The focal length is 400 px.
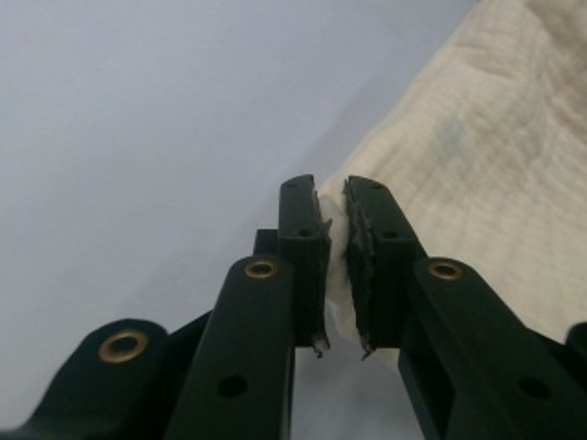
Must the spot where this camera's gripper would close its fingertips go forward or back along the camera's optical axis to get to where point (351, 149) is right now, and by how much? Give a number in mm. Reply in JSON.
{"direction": "forward", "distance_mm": 58}

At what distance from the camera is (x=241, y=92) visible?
0.182 metres

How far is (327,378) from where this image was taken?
4.81 inches

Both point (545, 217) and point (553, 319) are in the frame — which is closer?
point (553, 319)

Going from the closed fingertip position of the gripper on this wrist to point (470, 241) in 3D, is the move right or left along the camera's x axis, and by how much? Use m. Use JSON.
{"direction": "right", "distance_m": 0.052}

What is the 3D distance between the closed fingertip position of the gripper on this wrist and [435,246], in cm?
4.8

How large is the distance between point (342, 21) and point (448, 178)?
0.121 metres

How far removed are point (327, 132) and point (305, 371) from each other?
0.100 m

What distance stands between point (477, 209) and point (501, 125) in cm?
4.3

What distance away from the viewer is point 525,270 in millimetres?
138

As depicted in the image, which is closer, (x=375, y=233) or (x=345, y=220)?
(x=375, y=233)

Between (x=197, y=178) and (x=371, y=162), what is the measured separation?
6.7 centimetres

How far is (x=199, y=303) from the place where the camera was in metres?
0.130

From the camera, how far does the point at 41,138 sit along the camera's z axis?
0.158 m

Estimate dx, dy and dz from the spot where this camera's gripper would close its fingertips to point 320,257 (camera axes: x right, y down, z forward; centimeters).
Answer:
(-0.8, 0.2, -2.8)

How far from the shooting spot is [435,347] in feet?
0.208

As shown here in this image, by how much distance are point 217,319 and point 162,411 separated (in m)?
0.015

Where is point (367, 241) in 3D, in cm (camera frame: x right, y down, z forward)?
(1.6, 0.5, 8.7)

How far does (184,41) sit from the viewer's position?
19.6 centimetres

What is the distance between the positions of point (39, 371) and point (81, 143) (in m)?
0.086

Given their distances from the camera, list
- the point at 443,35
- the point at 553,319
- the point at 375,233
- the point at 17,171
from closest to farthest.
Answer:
1. the point at 375,233
2. the point at 553,319
3. the point at 17,171
4. the point at 443,35

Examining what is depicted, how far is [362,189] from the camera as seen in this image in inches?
4.07

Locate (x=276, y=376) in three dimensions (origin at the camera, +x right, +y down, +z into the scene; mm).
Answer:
(-2, 21, 53)

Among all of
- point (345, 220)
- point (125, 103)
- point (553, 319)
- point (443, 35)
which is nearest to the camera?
point (345, 220)

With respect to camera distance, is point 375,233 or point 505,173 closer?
point 375,233

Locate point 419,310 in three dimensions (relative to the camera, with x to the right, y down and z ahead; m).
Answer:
(0.023, 0.016, 0.071)

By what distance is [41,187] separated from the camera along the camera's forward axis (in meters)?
0.147
